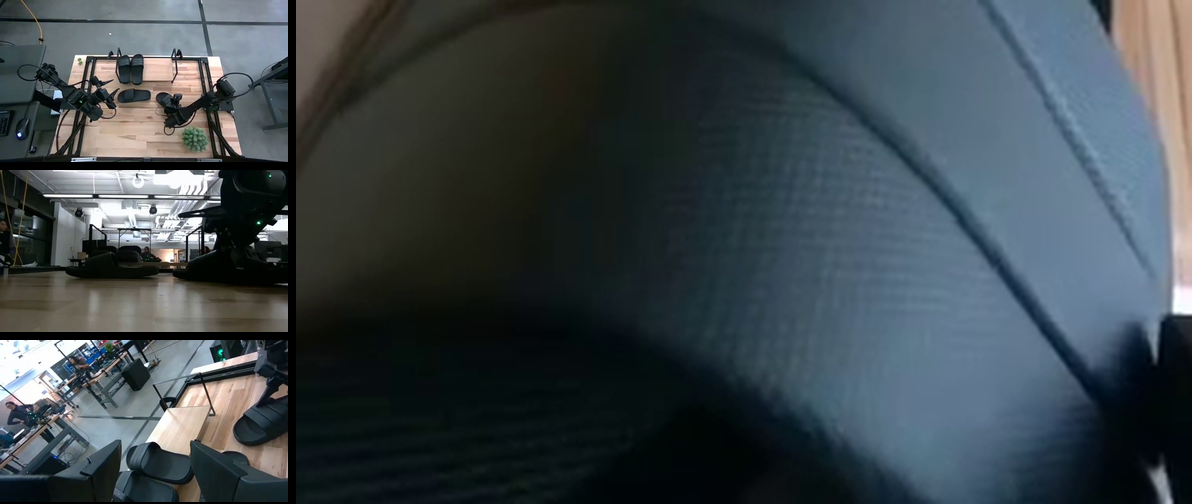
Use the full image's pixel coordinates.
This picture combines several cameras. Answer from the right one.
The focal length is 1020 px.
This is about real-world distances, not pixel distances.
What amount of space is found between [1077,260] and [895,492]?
33 millimetres

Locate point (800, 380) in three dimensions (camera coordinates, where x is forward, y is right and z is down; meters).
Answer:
(0.066, 0.004, 0.008)

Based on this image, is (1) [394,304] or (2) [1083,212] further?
(2) [1083,212]

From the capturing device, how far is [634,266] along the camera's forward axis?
0.209 ft

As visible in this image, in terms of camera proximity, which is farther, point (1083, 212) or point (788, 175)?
point (1083, 212)

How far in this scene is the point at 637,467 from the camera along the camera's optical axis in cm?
7.3

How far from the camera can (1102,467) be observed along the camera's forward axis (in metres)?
0.087

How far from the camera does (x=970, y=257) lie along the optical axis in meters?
0.079

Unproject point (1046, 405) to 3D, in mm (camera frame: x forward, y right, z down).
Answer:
(82, 25, 13)

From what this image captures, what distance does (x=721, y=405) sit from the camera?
0.064m

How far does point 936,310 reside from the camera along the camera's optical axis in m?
0.075

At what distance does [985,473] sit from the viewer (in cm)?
7.6

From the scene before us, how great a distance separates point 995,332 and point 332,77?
7.3 cm

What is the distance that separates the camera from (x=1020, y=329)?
0.082 m

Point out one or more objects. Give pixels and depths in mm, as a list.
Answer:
- wide strap (772, 215): 68 mm

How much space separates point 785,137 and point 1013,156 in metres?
0.026
